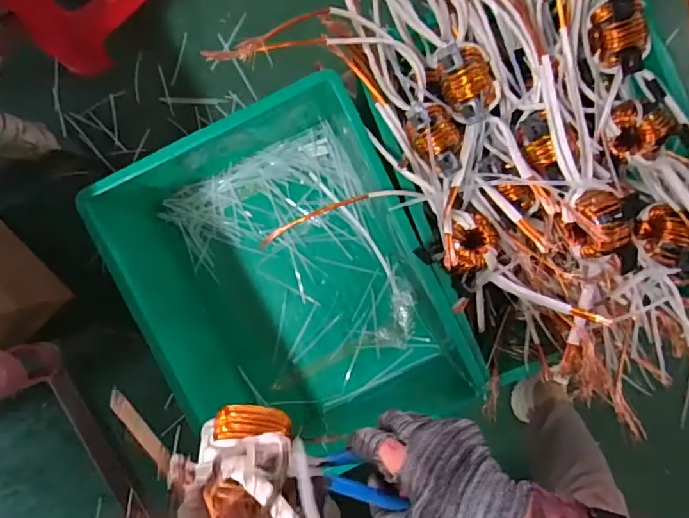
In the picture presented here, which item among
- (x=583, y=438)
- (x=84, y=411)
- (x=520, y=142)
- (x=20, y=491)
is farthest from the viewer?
(x=20, y=491)

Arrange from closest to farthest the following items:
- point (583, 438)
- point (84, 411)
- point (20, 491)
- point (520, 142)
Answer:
point (520, 142) < point (583, 438) < point (84, 411) < point (20, 491)

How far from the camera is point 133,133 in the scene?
3.547 feet

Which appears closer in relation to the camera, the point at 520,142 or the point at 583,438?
the point at 520,142

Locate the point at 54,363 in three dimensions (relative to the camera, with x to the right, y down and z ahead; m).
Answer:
(-0.535, 0.193, 0.944)

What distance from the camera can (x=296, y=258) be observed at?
947mm

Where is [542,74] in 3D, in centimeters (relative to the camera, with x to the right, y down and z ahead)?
(25.7, -23.9, 66.4)

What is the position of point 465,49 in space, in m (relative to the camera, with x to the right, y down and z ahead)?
(0.158, -0.275, 0.670)

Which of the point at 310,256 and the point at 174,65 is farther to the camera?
the point at 174,65

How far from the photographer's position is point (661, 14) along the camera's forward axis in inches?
39.16

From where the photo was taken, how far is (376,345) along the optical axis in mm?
956

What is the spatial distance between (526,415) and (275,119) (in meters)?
0.772

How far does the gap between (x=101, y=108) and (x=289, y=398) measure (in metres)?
0.719

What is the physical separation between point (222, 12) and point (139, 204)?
0.458 metres

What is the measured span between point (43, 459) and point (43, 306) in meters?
0.406

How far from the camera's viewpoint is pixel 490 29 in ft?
2.247

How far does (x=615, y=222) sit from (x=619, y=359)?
0.624 feet

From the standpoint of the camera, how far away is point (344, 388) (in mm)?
961

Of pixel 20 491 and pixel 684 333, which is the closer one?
pixel 684 333

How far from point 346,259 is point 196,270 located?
10.96 inches

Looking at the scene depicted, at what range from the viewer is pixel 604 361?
0.686m

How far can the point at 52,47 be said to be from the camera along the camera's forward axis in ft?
3.082

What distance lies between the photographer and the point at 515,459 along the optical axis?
1075 millimetres
